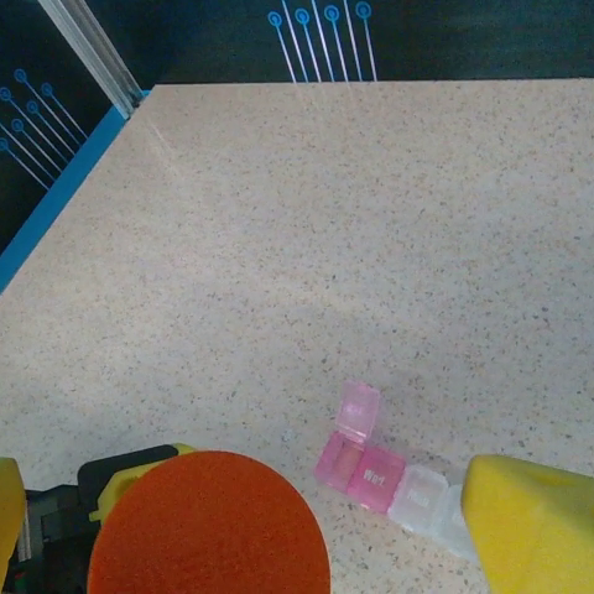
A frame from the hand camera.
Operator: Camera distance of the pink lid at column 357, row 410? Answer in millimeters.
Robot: 343 mm
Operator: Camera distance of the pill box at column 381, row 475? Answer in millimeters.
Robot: 328 mm
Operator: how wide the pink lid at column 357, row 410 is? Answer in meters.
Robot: 0.025 m
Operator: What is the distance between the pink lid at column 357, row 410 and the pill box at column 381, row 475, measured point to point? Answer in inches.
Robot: 1.8 in
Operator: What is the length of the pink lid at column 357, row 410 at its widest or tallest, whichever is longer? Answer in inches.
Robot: 1.7 in
